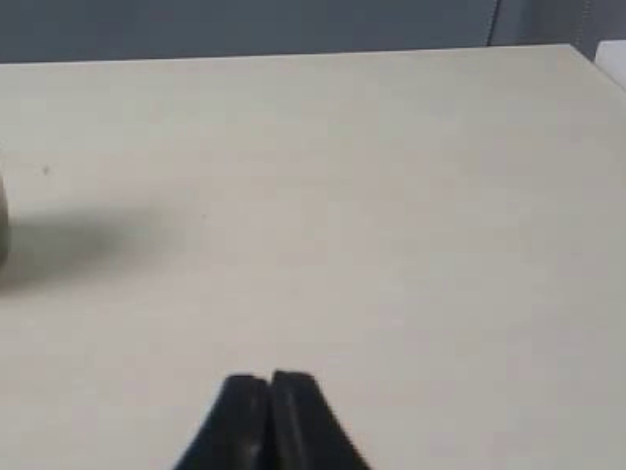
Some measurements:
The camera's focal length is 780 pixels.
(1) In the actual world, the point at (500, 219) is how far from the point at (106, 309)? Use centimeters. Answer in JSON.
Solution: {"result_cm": 24.0}
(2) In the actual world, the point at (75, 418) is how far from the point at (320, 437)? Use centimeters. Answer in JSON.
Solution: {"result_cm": 27.6}
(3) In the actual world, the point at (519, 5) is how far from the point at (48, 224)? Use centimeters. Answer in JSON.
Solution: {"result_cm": 69.1}
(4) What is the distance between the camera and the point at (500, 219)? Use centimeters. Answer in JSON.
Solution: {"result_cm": 48.5}
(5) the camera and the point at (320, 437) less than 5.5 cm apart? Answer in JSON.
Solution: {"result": false}
